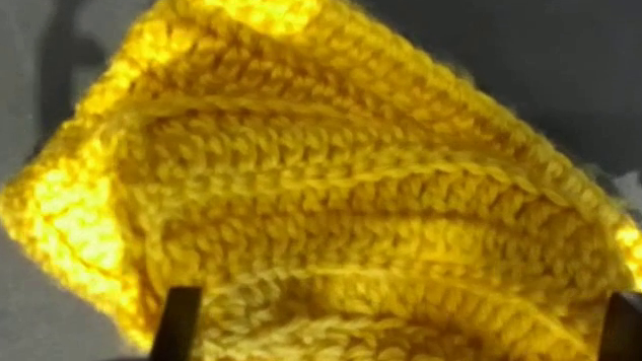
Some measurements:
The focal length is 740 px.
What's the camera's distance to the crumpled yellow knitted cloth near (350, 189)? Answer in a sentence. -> The z-distance from the camera to the crumpled yellow knitted cloth near (350, 189) is 18.6 centimeters.
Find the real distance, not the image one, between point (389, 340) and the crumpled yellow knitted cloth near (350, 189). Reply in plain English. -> Straight-line distance, point (389, 340) to the crumpled yellow knitted cloth near (350, 189): 3.9 centimeters.
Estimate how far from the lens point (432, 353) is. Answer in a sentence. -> The picture puts point (432, 353) at a depth of 18.2 centimeters.
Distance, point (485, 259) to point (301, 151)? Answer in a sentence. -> Measured point to point, point (485, 259) and point (301, 151) are 5.2 centimeters apart.
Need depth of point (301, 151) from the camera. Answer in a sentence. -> The picture puts point (301, 151) at a depth of 18.5 centimeters.
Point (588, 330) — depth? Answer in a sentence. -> The distance from the camera to point (588, 330) comes out to 17.7 centimeters.
